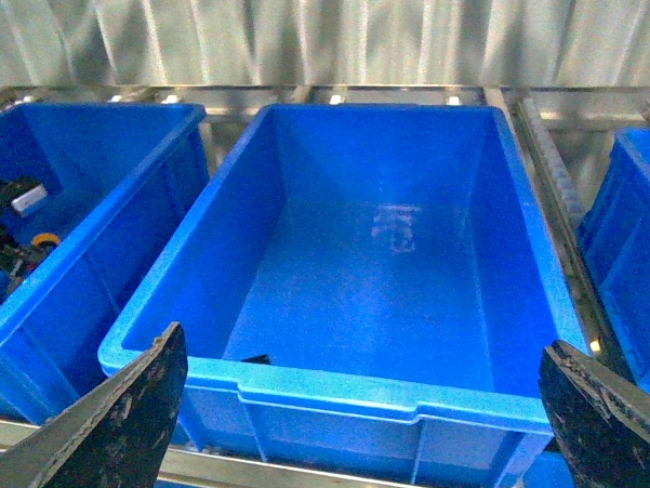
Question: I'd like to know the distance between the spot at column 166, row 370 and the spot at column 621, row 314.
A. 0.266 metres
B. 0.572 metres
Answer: B.

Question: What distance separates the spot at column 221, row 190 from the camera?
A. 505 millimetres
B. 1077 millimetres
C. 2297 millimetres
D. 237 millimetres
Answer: A.

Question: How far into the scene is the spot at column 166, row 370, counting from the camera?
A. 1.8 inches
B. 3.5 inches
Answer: B.

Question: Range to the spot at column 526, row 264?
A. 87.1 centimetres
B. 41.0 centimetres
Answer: B.

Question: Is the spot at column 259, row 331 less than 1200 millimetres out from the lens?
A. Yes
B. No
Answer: A.

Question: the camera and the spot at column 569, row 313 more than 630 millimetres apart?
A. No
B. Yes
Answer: A.

